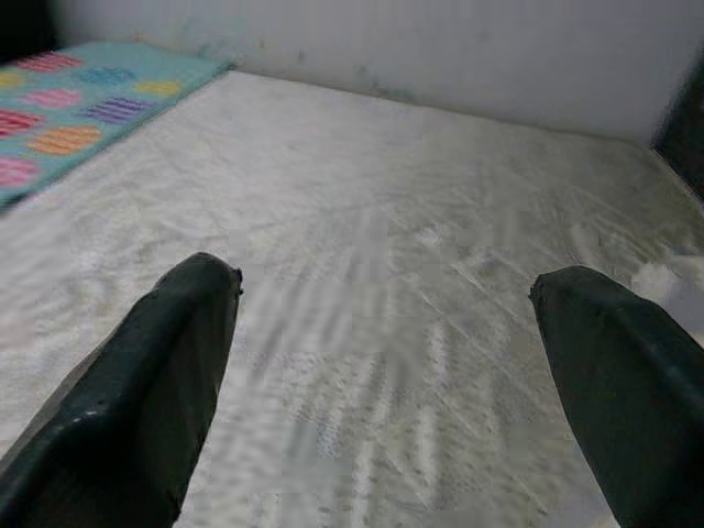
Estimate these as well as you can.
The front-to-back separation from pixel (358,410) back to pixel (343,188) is 36.1cm.
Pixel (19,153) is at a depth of 82.1cm.
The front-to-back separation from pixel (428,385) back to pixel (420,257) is 18.6cm.
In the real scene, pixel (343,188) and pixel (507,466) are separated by 54.9cm, point to point.
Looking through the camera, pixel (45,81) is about 106.8cm away.
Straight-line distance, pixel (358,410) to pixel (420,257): 29.7cm.
